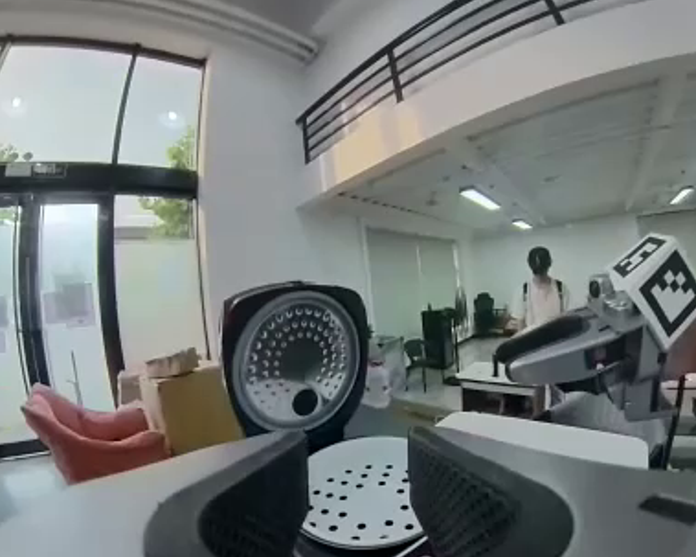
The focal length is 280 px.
1. If you measured from the camera, would the point at (177, 217) or the point at (447, 203) be closer?
The point at (177, 217) is closer.
2. Check whether the distance from the camera to the point at (511, 140) is below 1 meter. Yes or no?
no
3. what is distance of the point at (403, 87) to the camera
It's about 2.40 meters away.
